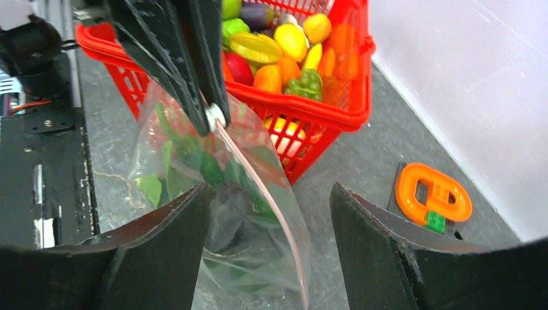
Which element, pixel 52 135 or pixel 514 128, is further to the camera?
pixel 514 128

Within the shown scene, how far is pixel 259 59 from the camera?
1.642 feet

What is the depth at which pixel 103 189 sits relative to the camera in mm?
437

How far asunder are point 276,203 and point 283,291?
0.296 m

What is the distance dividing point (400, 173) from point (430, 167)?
10.2 centimetres

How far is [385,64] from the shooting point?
2.501 ft

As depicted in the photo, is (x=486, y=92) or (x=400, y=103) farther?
(x=400, y=103)

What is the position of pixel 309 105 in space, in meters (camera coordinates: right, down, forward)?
(0.037, -0.051, 0.285)

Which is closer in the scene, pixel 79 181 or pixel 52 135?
pixel 79 181

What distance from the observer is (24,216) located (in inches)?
15.43

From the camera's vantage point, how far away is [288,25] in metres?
0.592

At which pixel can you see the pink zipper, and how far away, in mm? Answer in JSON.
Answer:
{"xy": [270, 199], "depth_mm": 155}

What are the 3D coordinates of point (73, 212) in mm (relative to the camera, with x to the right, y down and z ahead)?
(-295, 83, 409)

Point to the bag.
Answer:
(194, 175)

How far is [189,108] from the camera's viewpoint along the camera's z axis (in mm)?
165

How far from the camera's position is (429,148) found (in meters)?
0.631

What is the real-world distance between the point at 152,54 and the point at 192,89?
0.031 meters

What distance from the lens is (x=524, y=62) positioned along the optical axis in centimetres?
50.1

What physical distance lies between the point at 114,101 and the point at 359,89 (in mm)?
455
